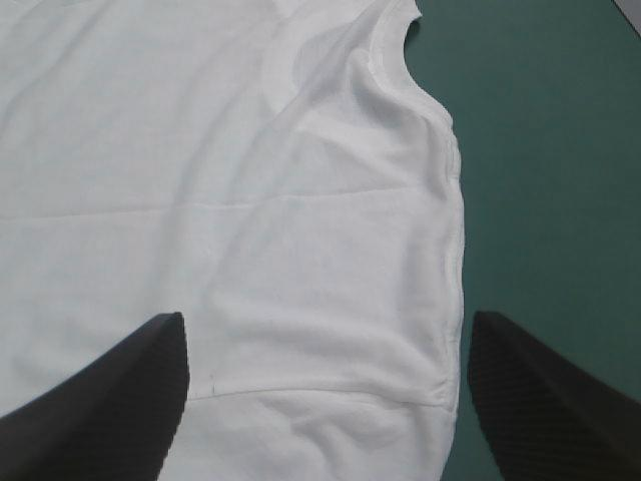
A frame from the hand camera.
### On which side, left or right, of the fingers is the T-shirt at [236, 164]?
Left, no doubt.

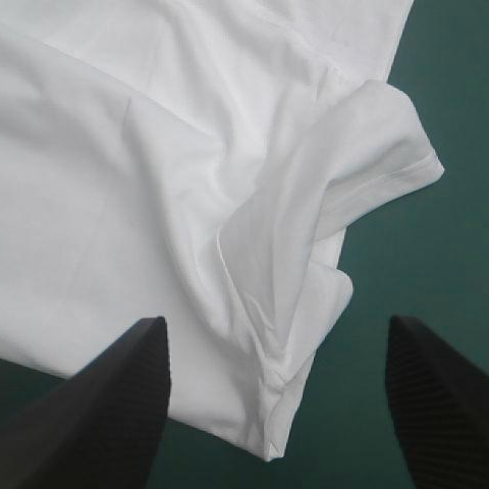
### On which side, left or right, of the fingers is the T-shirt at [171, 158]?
Left, no doubt.

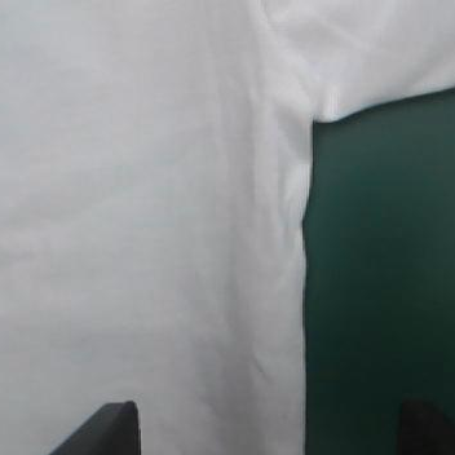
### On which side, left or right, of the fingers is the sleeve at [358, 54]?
Right, no doubt.

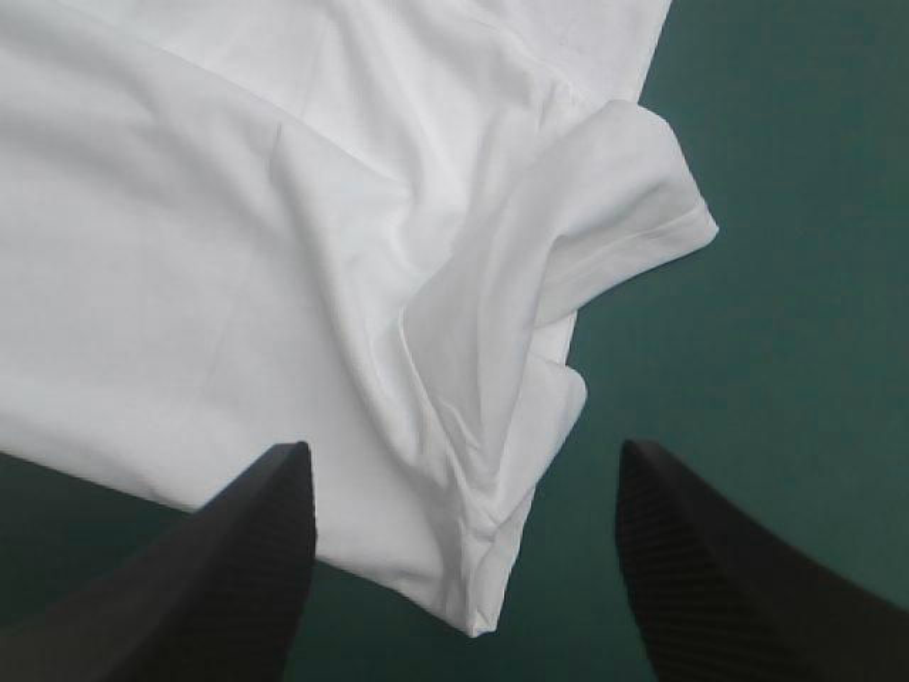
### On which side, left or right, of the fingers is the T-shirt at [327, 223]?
Left, no doubt.

